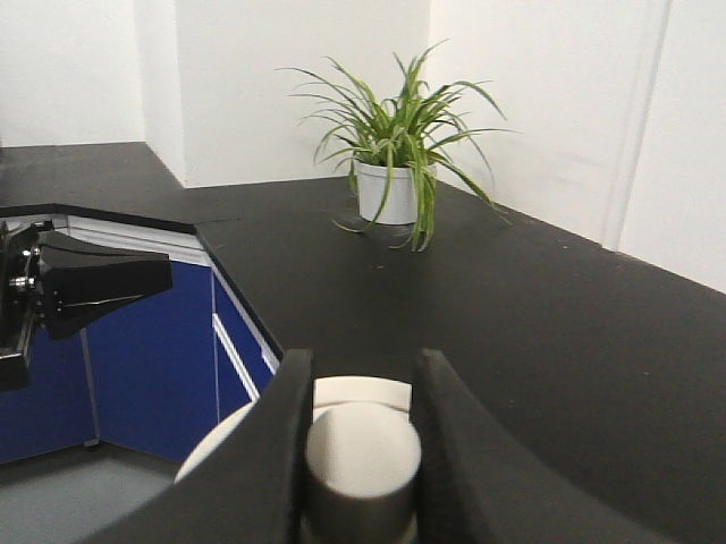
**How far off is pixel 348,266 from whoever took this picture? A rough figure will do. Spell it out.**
one hundred centimetres

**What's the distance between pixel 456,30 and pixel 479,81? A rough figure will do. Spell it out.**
eighteen centimetres

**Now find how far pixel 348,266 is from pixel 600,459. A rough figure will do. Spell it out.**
fifty-five centimetres

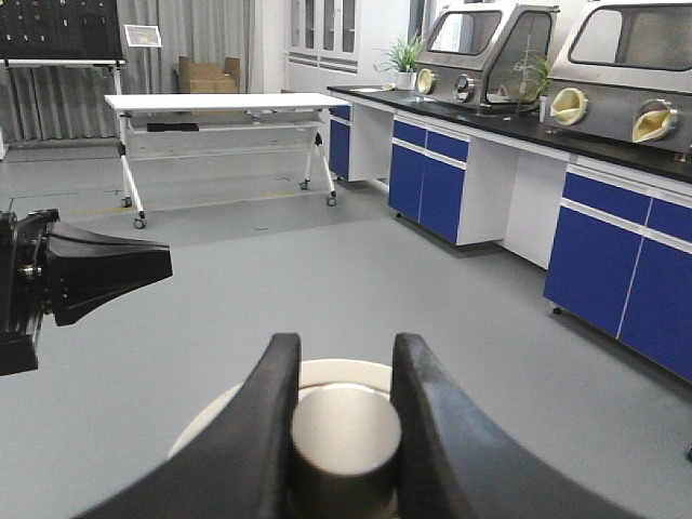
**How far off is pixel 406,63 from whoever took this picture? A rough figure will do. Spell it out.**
three hundred ninety-three centimetres

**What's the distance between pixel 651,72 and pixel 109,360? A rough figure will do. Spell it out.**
two hundred twenty-three centimetres

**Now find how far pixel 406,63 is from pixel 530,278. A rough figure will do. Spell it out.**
one hundred ninety-eight centimetres

